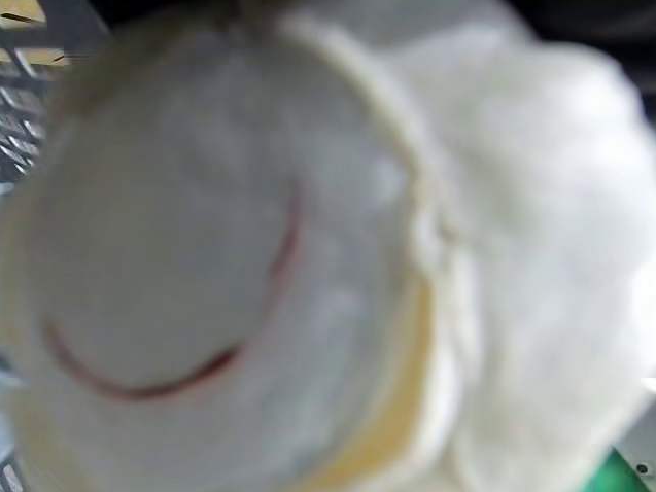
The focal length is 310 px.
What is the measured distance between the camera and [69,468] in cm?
11.5

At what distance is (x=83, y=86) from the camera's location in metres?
0.12

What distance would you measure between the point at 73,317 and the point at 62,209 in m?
0.04

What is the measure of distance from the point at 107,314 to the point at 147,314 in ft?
0.05

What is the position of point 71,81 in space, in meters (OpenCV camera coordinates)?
(-0.090, -0.058, 0.113)

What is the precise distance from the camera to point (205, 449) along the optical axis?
0.337 feet

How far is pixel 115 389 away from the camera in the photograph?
10.6 cm

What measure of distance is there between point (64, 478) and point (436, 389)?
149 mm

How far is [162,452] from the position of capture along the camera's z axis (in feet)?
0.34

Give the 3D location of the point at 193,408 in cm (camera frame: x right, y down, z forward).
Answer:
(-4.5, 5.4, 10.4)

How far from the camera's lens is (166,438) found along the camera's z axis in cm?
10.3

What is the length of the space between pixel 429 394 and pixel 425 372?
0.02m

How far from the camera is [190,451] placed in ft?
0.34

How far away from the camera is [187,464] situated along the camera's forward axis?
104 millimetres

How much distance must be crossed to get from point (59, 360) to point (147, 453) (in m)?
0.05

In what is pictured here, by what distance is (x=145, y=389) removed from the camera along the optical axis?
10.4cm

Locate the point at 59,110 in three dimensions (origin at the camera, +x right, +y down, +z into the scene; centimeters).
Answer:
(-9.6, -4.8, 11.4)

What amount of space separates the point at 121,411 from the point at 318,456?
69 millimetres
